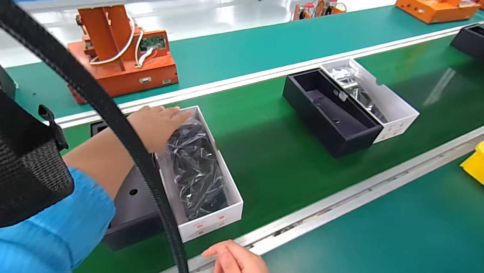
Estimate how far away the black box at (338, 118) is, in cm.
63.4
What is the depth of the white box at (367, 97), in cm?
67.0
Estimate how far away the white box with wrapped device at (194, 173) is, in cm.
48.8
